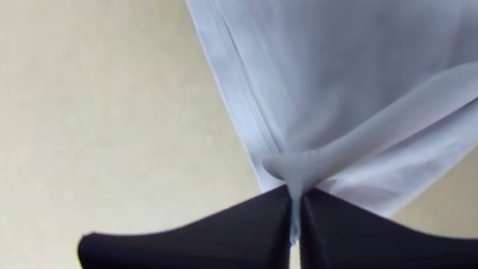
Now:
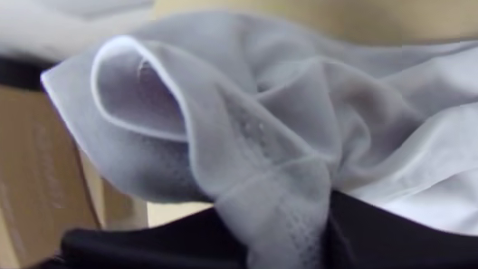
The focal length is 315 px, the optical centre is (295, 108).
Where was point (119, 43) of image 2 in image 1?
moved
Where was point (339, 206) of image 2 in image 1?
on the gripper
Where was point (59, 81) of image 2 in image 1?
moved
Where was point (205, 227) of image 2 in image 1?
on the gripper
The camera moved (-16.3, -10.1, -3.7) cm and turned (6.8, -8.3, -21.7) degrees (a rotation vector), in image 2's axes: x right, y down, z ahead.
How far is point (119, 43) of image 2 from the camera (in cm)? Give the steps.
Match in image 1: it moved, so can't triangulate
Estimated depth ≈ 7.7 cm
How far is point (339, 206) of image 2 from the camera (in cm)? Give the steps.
Match in image 1: it moves with the camera, so can't triangulate
Estimated depth ≈ 7.8 cm
